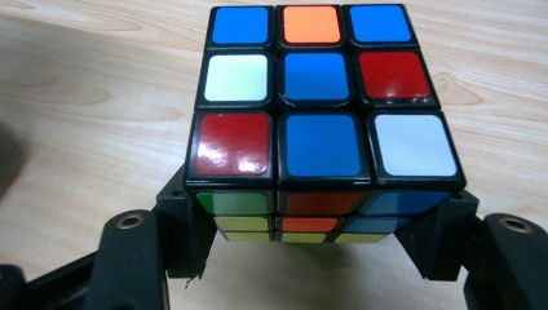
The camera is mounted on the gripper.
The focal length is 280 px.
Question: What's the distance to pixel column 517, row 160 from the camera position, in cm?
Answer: 14.0

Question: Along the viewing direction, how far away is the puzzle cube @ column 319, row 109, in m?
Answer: 0.059

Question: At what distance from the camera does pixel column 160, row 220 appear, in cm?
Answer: 6.7

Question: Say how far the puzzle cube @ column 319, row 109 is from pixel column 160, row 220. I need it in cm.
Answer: 4.5

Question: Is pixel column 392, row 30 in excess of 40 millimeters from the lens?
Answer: Yes.

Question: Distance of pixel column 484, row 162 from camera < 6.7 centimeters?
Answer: No.

